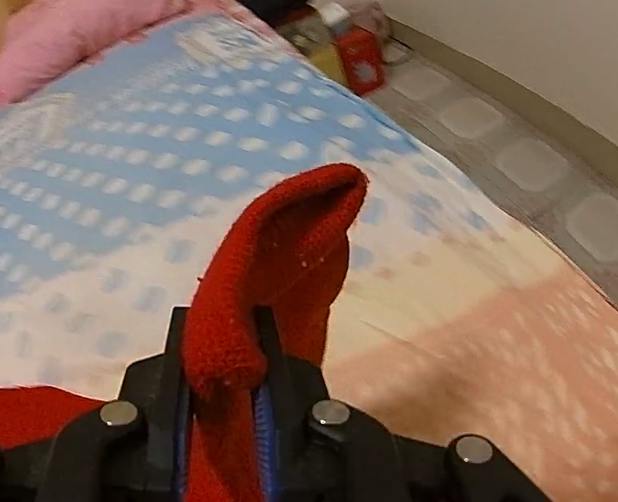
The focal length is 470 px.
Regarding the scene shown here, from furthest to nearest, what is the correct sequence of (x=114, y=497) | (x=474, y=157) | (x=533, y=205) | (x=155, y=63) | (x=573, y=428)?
(x=474, y=157) → (x=533, y=205) → (x=155, y=63) → (x=573, y=428) → (x=114, y=497)

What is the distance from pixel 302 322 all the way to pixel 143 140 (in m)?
0.585

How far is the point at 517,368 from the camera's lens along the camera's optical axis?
11.99 inches

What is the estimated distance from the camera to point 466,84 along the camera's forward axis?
5.147ft

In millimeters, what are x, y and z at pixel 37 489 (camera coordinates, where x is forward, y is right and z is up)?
(59, -40, -40)

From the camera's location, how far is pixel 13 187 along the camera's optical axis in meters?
0.665

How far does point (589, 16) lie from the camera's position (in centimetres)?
90.2

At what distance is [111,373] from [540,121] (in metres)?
1.378

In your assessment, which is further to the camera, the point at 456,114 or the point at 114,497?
the point at 456,114

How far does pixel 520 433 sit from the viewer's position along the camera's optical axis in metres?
0.272

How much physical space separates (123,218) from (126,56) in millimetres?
613

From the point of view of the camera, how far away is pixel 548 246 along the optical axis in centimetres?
38.9

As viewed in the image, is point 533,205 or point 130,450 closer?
point 130,450

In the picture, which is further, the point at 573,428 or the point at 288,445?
the point at 573,428

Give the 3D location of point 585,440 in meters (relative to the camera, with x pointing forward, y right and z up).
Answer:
(0.252, 0.185, -0.126)

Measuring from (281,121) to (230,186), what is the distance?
0.412 ft

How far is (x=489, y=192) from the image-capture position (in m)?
1.226

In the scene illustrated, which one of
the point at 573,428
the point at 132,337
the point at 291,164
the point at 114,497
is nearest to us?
the point at 114,497

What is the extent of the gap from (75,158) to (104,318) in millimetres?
374

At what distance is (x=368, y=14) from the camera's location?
1744 mm

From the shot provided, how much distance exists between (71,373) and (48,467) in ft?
1.227

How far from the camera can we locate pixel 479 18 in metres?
1.312

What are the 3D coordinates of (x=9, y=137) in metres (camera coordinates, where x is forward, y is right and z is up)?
(0.840, -0.634, 0.235)
